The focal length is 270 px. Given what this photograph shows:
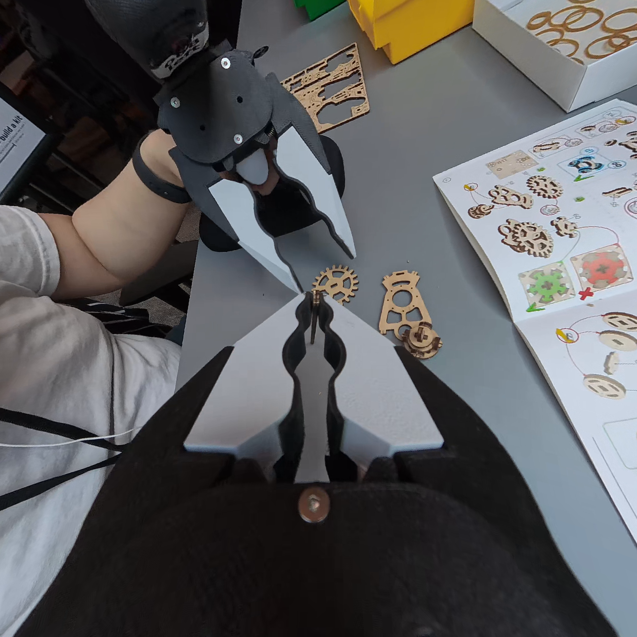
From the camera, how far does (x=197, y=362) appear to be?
0.879ft

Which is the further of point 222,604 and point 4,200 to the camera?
point 4,200

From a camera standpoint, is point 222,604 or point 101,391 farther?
point 101,391

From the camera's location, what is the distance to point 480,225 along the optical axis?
0.198 meters

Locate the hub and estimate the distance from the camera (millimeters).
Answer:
[421,339], 174 millimeters

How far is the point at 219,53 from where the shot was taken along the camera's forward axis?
168 mm

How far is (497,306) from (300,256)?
0.574ft

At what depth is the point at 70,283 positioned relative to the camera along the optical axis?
0.320 m

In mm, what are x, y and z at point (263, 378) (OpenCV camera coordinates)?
(-17, 19, 83)

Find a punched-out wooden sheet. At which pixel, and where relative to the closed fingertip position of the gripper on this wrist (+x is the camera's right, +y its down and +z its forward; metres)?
[330,88], offset (0.019, -0.303, 0.214)

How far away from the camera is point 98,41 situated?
0.821 m

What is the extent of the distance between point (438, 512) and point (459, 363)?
0.495 feet

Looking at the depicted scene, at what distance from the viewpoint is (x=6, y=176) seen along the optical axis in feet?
1.836

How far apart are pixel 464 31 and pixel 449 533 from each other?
47.5 cm

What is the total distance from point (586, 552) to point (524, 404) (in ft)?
0.226

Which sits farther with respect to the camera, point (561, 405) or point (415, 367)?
point (561, 405)

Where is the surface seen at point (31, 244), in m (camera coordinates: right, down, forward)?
(-0.302, -0.078, 0.281)

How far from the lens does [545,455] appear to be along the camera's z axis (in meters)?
0.147

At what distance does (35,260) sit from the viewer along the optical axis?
284 millimetres

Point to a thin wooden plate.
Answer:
[314, 315]
